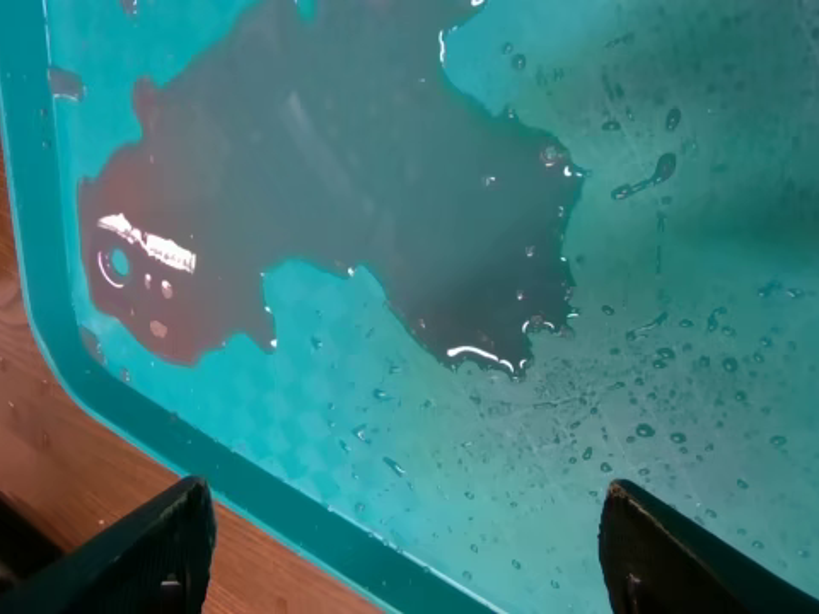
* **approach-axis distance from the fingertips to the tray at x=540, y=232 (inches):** 3
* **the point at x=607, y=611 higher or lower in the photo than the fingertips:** lower
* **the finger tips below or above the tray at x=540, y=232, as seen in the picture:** below
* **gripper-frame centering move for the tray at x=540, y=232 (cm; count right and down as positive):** [4, -3]
